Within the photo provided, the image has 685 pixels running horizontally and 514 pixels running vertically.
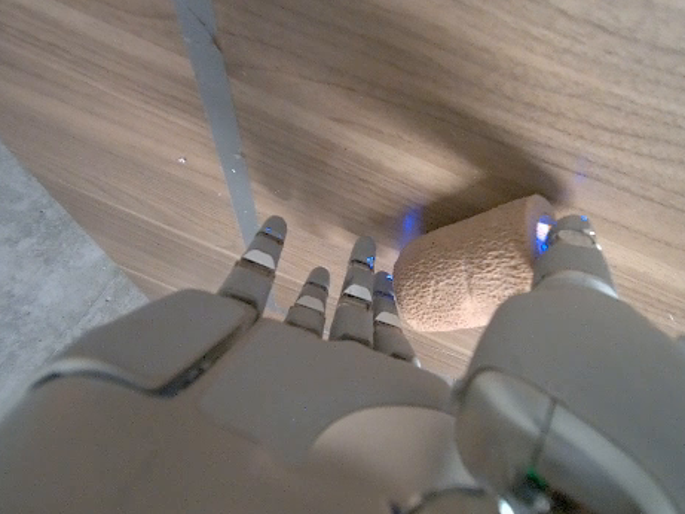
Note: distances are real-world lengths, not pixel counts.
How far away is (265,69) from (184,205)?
15.6cm

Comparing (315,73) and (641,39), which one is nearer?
(641,39)

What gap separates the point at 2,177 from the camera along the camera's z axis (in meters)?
0.319

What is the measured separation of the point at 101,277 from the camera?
461mm

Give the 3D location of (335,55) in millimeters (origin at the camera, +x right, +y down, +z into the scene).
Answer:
(-2, -71, 129)

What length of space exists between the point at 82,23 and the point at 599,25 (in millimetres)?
210

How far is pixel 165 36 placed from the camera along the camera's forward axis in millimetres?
156

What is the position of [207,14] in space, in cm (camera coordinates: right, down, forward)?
(-5.1, -8.7, 13.9)

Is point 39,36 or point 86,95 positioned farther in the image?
point 86,95

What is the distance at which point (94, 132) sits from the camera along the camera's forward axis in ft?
0.785

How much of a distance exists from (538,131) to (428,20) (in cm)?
5.4

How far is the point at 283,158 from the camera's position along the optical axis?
0.609ft

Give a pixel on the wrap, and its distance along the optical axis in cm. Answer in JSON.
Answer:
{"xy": [476, 262], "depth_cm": 12.4}

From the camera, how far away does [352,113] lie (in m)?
0.146

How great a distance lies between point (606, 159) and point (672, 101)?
0.95 inches

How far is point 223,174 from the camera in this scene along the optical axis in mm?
220

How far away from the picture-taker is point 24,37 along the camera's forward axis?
194 mm

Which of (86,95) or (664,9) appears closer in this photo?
(664,9)
